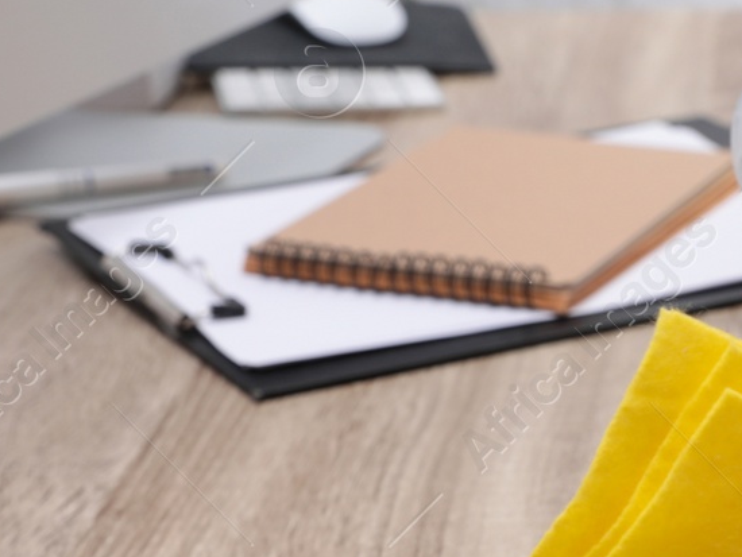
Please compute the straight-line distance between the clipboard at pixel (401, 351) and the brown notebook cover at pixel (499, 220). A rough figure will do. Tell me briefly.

About 9 centimeters apart.

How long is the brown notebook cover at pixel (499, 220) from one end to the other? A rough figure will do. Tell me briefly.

close to 21 centimeters

